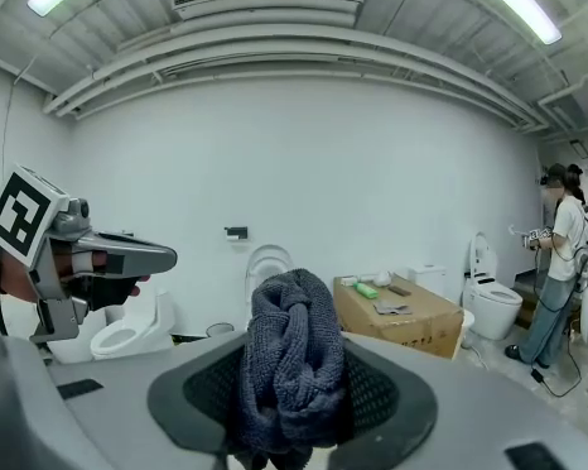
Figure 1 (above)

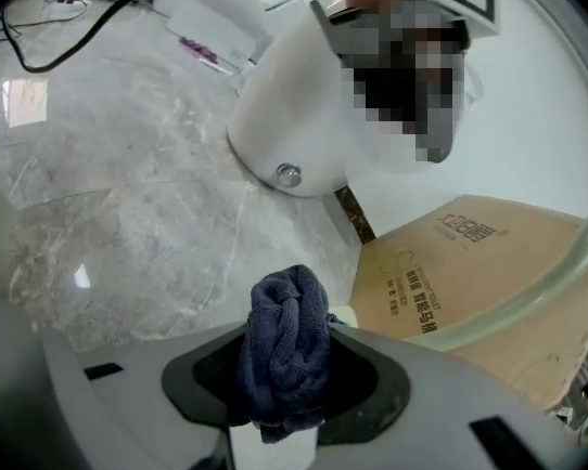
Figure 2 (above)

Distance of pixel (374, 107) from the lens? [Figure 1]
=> 4.9 feet
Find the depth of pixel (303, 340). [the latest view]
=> 0.3 feet
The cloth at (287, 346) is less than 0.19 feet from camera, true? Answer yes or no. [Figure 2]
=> no
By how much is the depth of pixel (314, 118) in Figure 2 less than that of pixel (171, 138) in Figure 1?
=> 3.8 feet
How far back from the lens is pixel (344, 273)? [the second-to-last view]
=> 5.2 feet
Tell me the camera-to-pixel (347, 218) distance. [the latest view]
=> 3.2 feet
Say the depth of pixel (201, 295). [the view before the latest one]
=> 4.9 feet
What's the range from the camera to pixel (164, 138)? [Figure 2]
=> 0.7 feet
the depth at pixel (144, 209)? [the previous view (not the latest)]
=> 4.7 feet
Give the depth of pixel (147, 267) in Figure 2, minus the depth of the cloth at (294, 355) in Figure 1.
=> 0.2 feet
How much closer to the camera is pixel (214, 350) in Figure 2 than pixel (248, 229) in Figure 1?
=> 4.7 feet
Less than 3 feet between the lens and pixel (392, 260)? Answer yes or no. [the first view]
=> no
